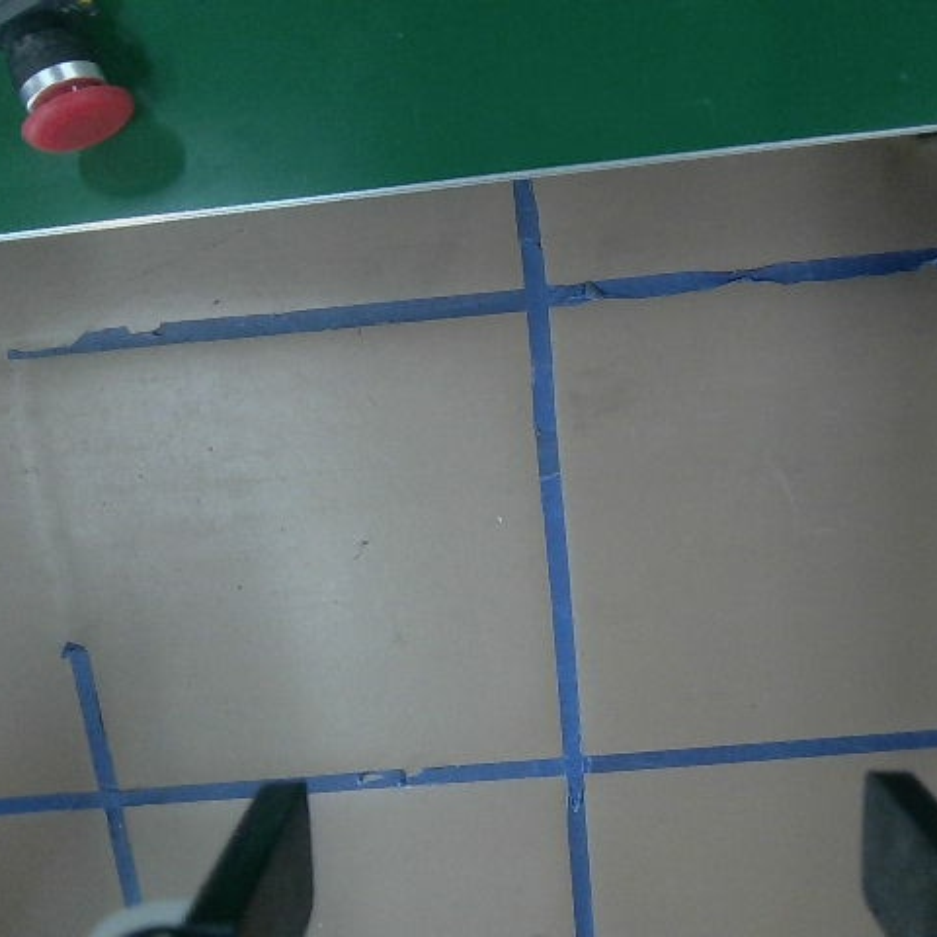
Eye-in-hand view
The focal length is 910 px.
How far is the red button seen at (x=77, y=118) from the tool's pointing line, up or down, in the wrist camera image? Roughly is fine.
Up by 162 mm
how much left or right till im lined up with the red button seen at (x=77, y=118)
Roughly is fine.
Left by 166 mm
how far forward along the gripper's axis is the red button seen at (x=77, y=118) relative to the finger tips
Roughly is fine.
176 mm
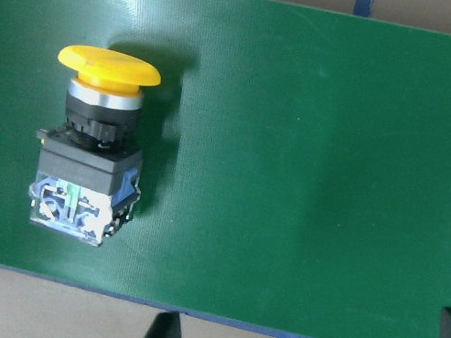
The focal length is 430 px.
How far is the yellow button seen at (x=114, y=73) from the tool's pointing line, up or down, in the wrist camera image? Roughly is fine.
Up by 93 mm
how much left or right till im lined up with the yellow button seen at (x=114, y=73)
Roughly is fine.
Left by 77 mm
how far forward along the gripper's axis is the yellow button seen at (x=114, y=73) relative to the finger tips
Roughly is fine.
21 mm
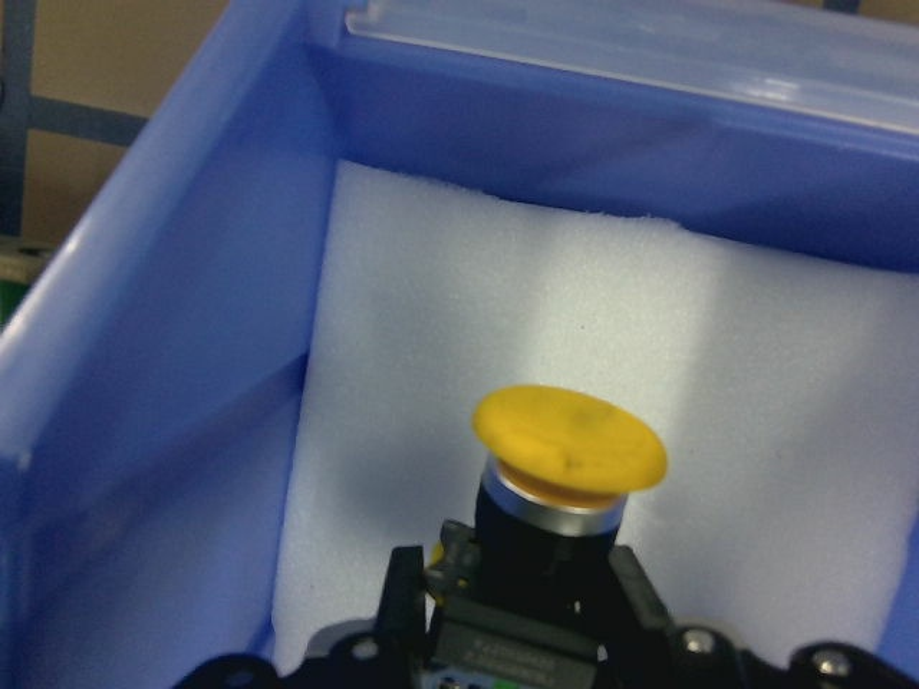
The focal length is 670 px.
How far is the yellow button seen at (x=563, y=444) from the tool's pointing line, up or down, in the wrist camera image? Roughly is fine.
Up by 39 mm
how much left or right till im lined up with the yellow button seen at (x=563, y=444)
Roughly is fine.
Right by 9 mm
